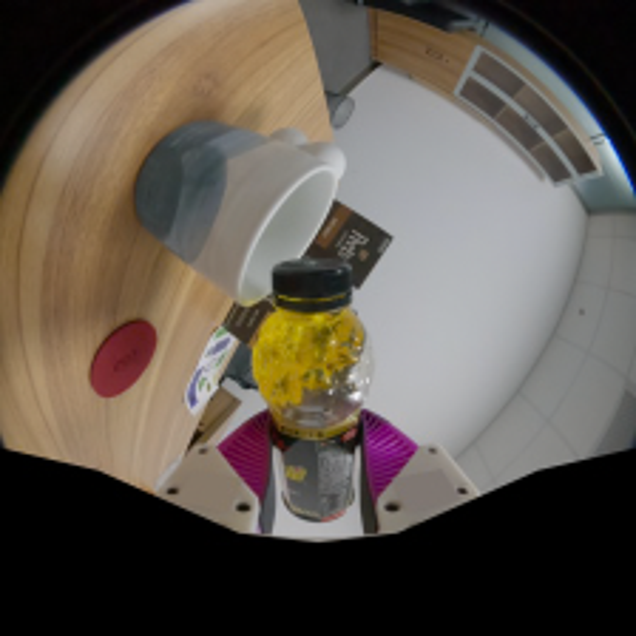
Estimate the distance from the camera to the point at x=413, y=362.
A: 1.66 meters
B: 2.49 meters
C: 3.73 meters
D: 1.11 meters
A
Estimate the distance from the camera to the point at x=529, y=302.
A: 1.43 meters
B: 0.87 meters
A
Estimate the distance from the camera to the point at x=458, y=379.
A: 3.14 meters
B: 1.63 meters
B
Estimate the distance from the camera to the point at x=191, y=299.
A: 0.35 meters
B: 0.24 meters
C: 0.17 meters
B
Estimate the distance from the camera to the point at x=418, y=291.
A: 2.29 meters
B: 1.57 meters
C: 1.08 meters
B
